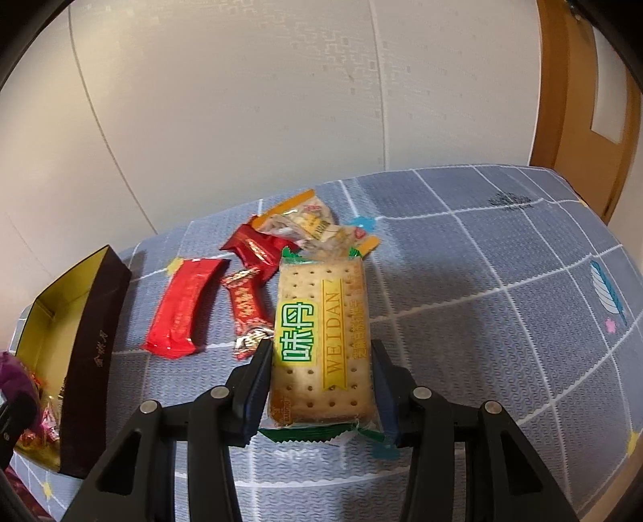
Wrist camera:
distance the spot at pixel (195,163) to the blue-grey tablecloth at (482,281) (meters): 0.370
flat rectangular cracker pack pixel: (322,341)
